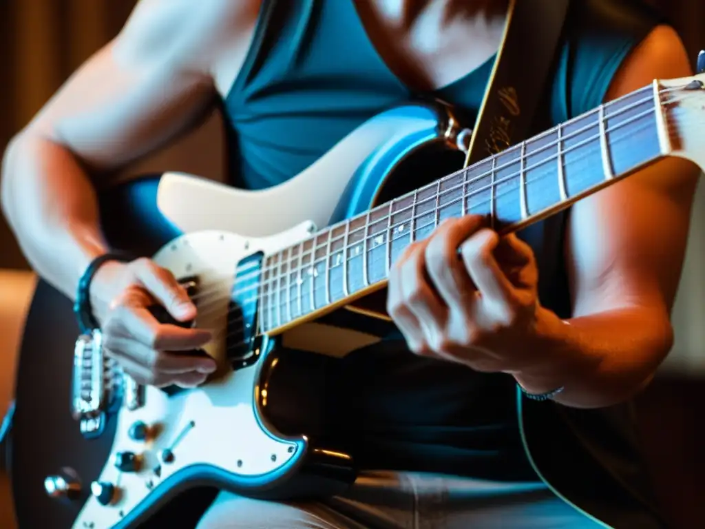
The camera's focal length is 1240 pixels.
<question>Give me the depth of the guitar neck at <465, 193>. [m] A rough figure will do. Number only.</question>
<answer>1.2</answer>
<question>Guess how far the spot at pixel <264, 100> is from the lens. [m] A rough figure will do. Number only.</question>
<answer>1.6</answer>
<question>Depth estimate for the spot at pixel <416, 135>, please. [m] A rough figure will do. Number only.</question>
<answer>1.3</answer>
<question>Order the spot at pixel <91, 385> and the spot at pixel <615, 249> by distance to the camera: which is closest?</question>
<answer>spot at pixel <615, 249></answer>
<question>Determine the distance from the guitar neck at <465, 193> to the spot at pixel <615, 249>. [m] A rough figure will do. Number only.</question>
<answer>0.2</answer>
